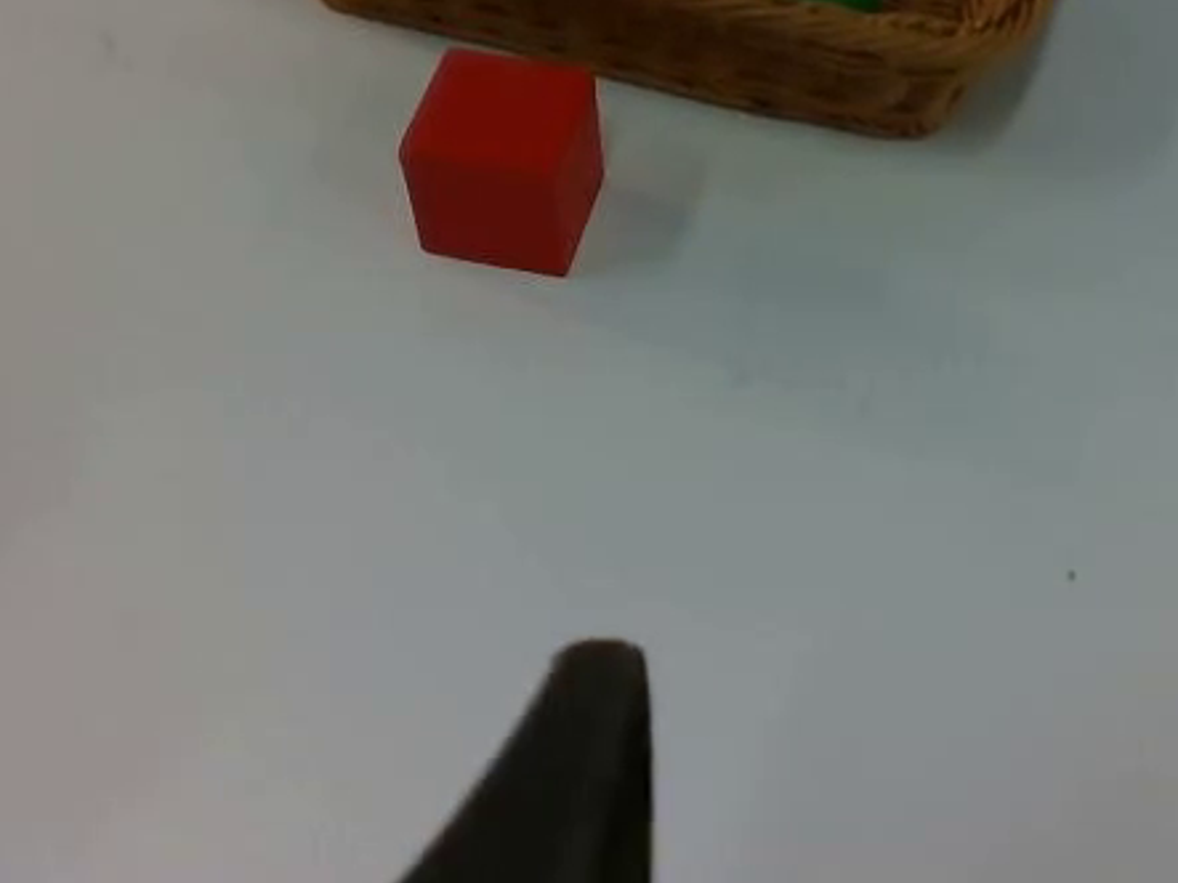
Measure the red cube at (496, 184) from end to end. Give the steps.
Physical size ≈ 6.5 cm
Edge pixels: (483, 260), (520, 59)
Size in the image = sqrt((520 - 483)^2 + (260 - 59)^2) = 204 px
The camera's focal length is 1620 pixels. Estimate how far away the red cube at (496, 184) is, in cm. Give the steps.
Distance = focal length * physical size / size in the image = 1620 * 6.5 / 204 = 51.6 cm
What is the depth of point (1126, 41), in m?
0.59
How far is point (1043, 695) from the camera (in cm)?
43.0
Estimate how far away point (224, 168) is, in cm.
54.8
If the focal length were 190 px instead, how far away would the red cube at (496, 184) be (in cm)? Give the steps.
Distance = focal length * physical size / size in the image = 190 * 6.5 / 204 = 6.1 cm
